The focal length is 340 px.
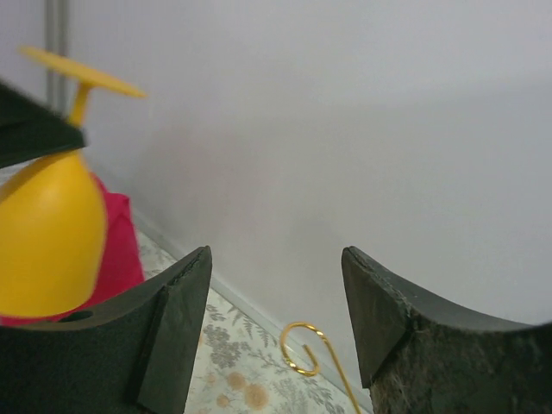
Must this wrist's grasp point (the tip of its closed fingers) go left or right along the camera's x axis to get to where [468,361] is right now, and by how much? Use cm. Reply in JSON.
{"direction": "right", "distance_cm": 3.1}

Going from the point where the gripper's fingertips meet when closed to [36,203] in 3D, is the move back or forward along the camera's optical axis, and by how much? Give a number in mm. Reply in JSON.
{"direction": "forward", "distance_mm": 67}

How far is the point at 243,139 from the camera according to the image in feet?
1.765

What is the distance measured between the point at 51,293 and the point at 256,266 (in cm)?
42.7

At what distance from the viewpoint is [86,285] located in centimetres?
26.2

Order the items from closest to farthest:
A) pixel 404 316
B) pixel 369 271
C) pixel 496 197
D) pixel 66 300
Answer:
pixel 404 316, pixel 369 271, pixel 66 300, pixel 496 197

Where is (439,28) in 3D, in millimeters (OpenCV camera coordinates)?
(176, -200, 366)

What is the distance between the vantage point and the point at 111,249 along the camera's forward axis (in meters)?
0.526

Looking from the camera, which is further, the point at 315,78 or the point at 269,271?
the point at 269,271

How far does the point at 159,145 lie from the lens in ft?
2.066

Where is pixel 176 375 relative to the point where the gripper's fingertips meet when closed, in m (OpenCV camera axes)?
(-0.030, 0.031, -0.048)

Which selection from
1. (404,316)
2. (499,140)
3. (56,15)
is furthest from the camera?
(56,15)

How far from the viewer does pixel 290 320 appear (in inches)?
25.95

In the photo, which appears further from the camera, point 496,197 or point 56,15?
point 56,15

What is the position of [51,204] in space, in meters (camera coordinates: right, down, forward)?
(-0.150, -0.004, 0.220)

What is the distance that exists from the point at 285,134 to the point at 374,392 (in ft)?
1.416

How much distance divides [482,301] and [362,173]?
0.243 metres

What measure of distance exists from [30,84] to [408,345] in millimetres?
815

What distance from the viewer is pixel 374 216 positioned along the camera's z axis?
19.22 inches

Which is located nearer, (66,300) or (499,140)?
(66,300)

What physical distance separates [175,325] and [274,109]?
0.434 m

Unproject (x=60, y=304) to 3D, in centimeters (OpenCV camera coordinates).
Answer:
(-15.9, 6.8, 24.4)

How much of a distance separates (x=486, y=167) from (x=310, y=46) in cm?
26.5

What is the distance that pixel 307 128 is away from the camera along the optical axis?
1.579 ft

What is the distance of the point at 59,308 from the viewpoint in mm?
245

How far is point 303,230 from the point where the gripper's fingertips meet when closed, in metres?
0.410

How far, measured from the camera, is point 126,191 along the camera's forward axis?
29.08 inches
